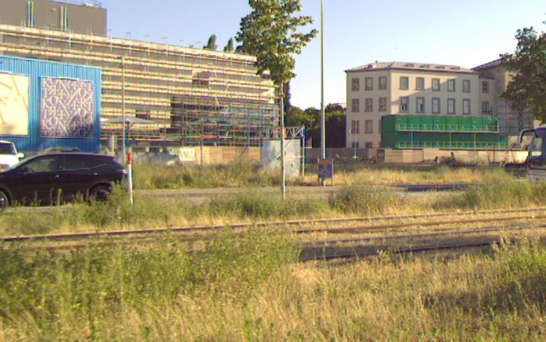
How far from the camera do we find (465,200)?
59.2 feet

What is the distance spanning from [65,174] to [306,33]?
25.2ft

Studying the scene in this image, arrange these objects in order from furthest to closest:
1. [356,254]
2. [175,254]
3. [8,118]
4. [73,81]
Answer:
[73,81] → [8,118] → [356,254] → [175,254]

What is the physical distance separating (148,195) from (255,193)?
7.41 ft

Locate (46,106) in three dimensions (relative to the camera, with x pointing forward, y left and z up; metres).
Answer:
(55.74, 16.94, 4.75)

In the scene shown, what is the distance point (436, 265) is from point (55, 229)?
7424 mm

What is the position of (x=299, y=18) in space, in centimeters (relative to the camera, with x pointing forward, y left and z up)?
(1762, -71, 375)

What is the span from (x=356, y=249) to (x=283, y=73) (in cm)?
927

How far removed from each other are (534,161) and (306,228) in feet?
79.2

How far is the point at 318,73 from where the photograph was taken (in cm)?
3189

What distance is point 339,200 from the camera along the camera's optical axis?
52.9 ft

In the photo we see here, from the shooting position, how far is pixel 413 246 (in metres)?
9.54

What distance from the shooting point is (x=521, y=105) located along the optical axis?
6703cm

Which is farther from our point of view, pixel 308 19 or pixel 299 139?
pixel 299 139

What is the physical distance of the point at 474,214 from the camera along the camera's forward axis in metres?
13.7

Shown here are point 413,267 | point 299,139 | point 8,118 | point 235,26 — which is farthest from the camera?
point 8,118

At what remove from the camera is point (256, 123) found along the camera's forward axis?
130ft

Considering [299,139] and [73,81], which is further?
[73,81]

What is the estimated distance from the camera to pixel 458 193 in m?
19.5

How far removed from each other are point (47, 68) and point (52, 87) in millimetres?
1485

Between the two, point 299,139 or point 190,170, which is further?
point 299,139

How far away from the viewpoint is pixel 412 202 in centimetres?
1793

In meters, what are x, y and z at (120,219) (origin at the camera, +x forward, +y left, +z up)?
(14.30, 2.93, -0.91)
